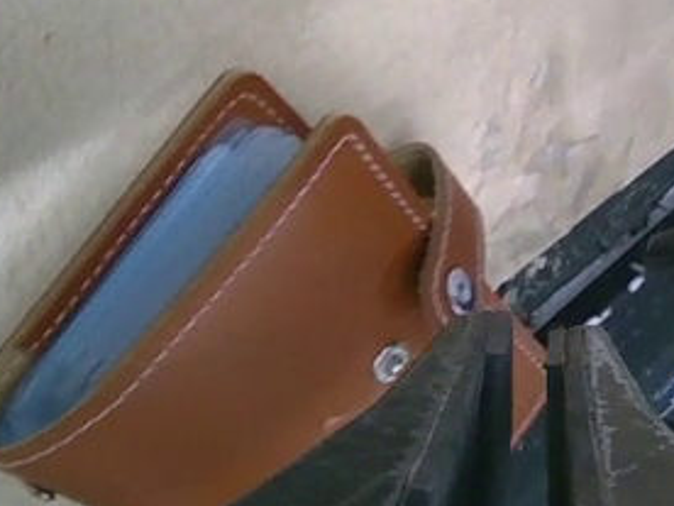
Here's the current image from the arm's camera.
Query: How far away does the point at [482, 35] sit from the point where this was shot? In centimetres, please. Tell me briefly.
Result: Around 22.9 cm.
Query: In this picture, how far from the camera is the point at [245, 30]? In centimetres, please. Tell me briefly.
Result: Roughly 18.8 cm from the viewpoint.
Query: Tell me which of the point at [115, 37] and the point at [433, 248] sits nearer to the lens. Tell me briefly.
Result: The point at [115, 37], I think.
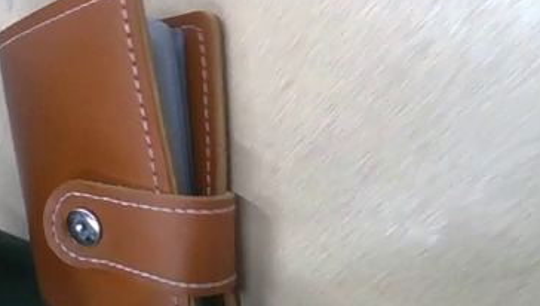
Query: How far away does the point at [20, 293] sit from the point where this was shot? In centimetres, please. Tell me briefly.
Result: Around 19.0 cm.
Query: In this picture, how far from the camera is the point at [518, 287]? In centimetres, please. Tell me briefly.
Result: Roughly 11.1 cm from the viewpoint.
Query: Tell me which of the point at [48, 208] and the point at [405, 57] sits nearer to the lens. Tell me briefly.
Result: The point at [405, 57], I think.
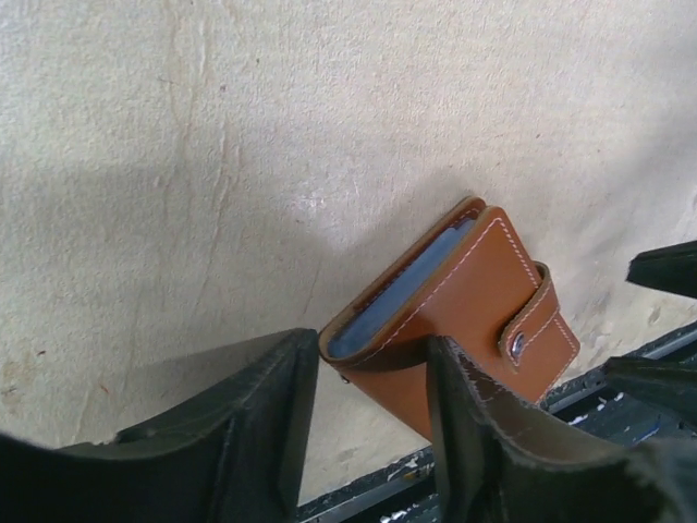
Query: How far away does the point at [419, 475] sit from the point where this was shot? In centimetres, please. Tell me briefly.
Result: Around 22.7 cm.
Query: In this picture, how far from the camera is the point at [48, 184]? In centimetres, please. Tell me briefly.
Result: Roughly 10.4 cm from the viewpoint.
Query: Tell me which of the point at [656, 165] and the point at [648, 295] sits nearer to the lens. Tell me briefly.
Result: The point at [656, 165], I think.
